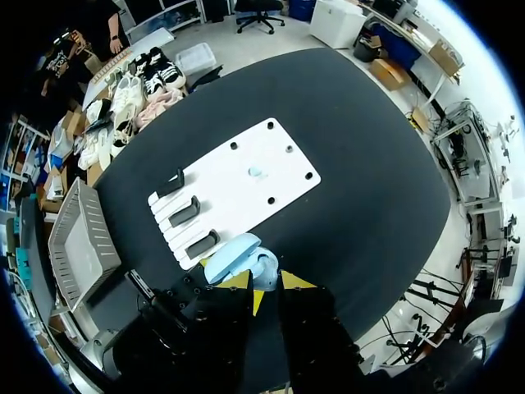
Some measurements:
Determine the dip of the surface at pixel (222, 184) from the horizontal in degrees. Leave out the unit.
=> 0
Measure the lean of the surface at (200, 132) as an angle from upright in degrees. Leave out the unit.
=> 90
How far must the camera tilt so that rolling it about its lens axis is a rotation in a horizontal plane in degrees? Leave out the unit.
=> 10
